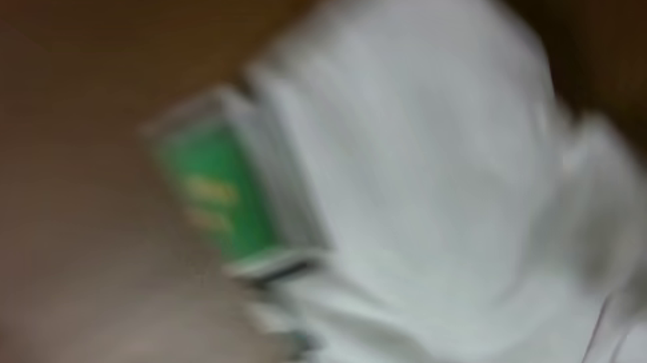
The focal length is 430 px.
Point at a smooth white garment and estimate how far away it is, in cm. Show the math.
Position in the image: (527, 282)
Endpoints: (315, 354), (589, 116)
Size in the image = sqrt((589 - 315)^2 + (354 - 116)^2) = 363 px
True size: about 14.9 cm
Distance = focal length * true size / size in the image = 430 * 14.9 / 363 = 17.7 cm
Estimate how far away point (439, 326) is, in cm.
17.9
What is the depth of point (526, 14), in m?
0.165
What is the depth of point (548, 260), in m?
0.170
